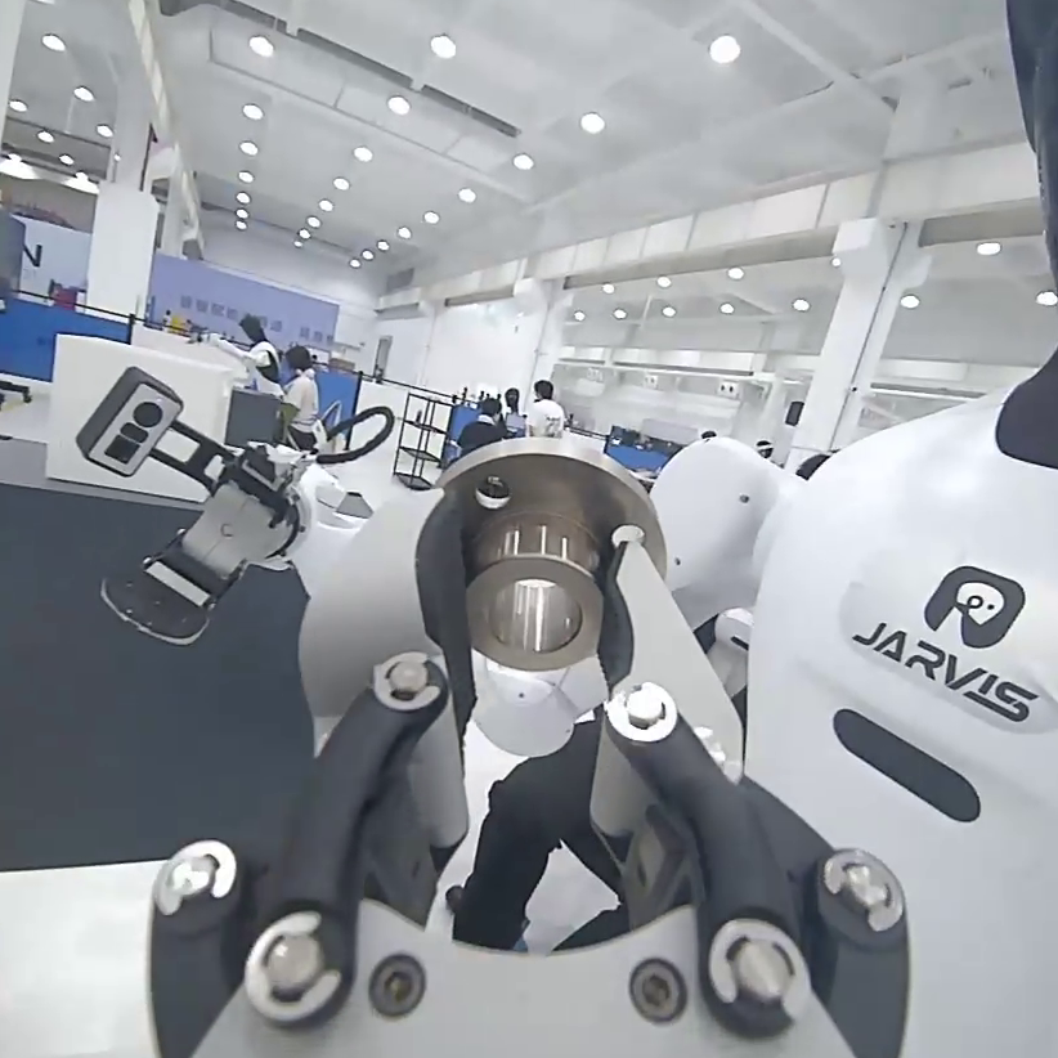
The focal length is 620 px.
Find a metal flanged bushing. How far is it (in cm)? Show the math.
Location: (545, 509)
Opposite edges: (538, 440), (580, 660)
Span in the image = √((580 − 538)² + (660 − 440)²) = 224 px
Actual span ≈ 5.0 cm
Distance = focal length × actual span / span in the image = 620 × 5.0 / 224 = 13.8 cm
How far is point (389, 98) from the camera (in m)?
5.746
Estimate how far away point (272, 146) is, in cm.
633.3
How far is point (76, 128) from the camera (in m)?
5.867
